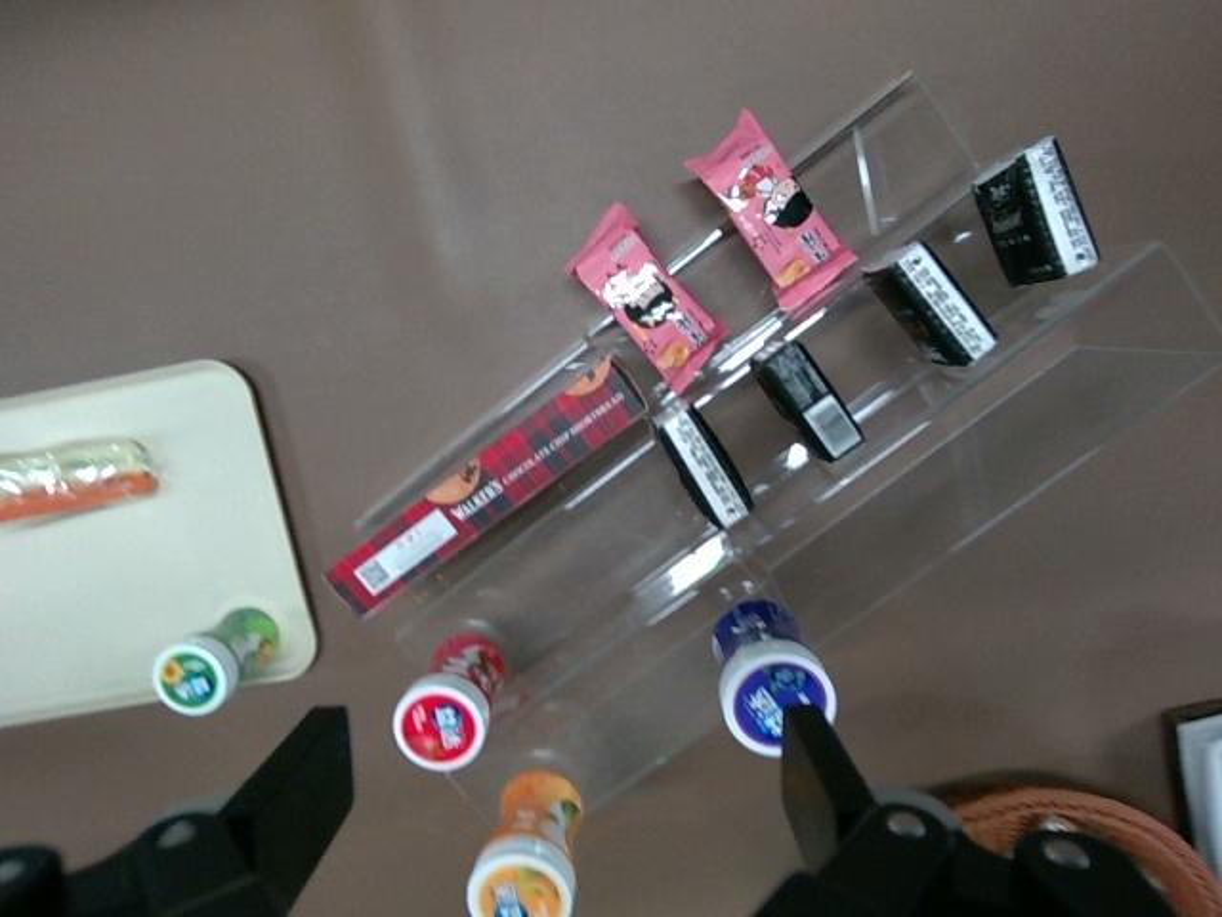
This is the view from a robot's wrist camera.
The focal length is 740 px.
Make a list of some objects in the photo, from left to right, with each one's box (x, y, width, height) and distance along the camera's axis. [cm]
white tray: [0, 361, 317, 365], 61.2 cm
red plaid cookie box: [327, 361, 318, 256], 46.1 cm
clear acrylic display rack: [359, 76, 863, 740], 57.3 cm
orange bottle: [468, 770, 114, 147], 37.8 cm
pink snack packet: [565, 203, 162, 191], 49.8 cm
small black box: [655, 407, 99, 122], 43.2 cm
pink snack packet: [685, 109, 170, 202], 47.7 cm
small black box: [752, 342, 111, 120], 42.0 cm
small black box: [865, 243, 132, 124], 40.9 cm
brown wicker basket: [943, 787, 279, 130], 56.3 cm
small black box: [974, 138, 126, 149], 40.4 cm

